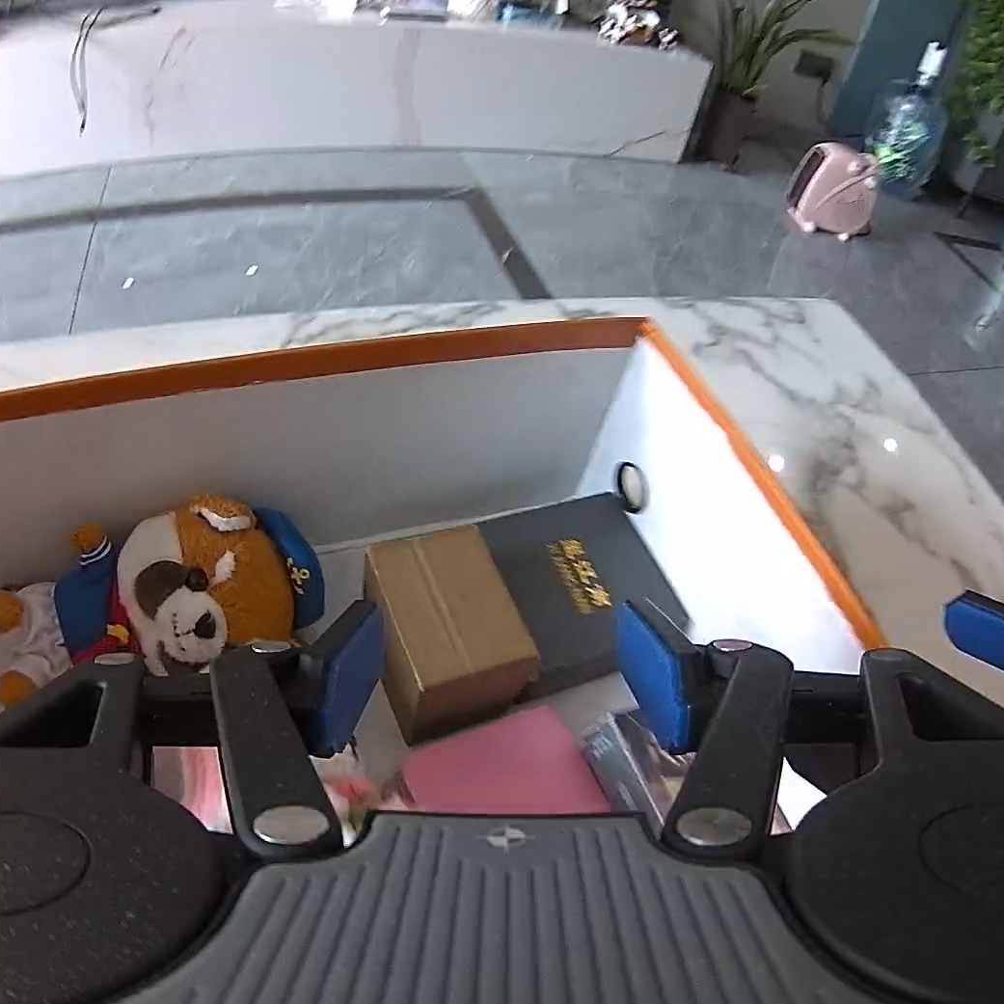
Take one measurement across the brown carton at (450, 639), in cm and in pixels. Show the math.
True span: about 7.2 cm
Endpoints: (417, 538), (477, 720)
Span in the image = sqrt((477 - 417)^2 + (720 - 538)^2) = 192 px
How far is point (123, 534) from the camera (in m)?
0.253
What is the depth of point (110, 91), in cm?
120.2
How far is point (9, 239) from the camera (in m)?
1.106
